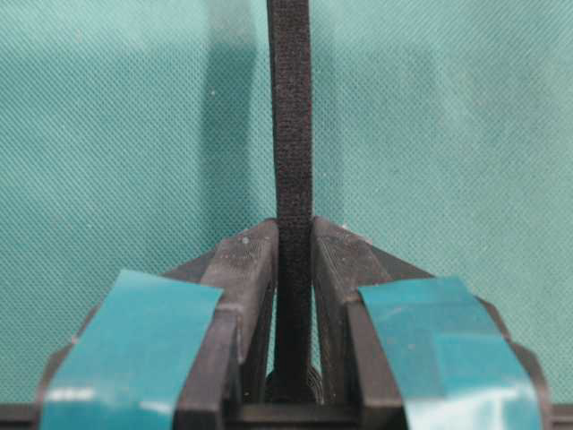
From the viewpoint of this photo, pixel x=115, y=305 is 8.1 cm away.
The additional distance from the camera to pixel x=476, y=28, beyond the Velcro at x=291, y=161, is 5.0 cm.
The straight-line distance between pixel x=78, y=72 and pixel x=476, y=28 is 13.6 cm.
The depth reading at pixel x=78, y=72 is 19.2 cm.
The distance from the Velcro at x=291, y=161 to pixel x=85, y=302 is 9.3 cm.
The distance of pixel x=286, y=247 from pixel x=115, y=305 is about 7.3 cm.
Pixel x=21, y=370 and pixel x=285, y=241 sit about 10.7 cm from each other.
